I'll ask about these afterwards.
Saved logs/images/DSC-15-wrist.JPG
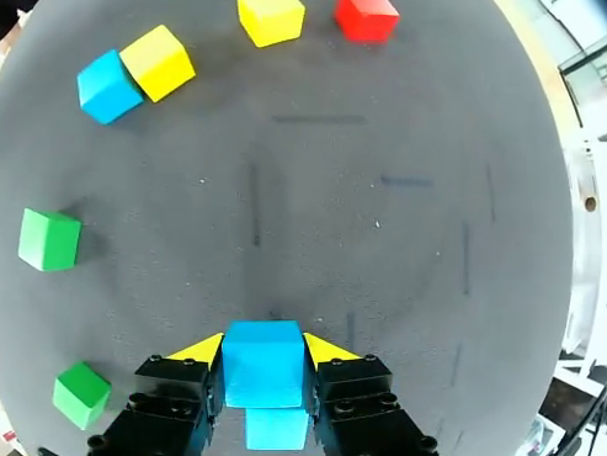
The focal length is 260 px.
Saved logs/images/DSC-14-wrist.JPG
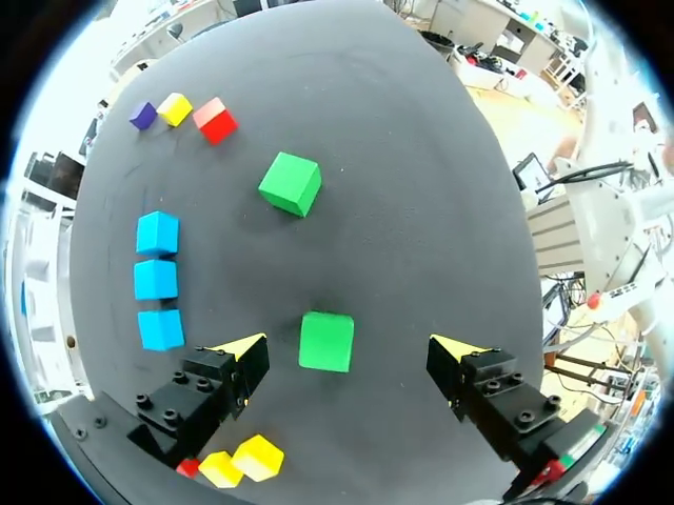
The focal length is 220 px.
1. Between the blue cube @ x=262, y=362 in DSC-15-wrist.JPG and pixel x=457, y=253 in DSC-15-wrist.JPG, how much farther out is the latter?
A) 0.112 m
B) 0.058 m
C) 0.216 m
B
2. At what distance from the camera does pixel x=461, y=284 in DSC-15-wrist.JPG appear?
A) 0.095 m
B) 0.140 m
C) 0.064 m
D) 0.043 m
B
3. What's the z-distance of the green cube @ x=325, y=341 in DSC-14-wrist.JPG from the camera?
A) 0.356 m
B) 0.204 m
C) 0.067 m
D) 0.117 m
D
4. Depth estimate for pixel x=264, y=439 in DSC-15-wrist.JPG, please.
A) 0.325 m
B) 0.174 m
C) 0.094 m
C
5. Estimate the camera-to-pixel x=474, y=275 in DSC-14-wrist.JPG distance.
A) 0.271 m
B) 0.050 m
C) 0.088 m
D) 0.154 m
D
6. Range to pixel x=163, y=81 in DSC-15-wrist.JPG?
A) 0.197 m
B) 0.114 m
B
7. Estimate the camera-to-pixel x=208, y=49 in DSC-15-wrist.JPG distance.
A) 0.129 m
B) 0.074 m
A
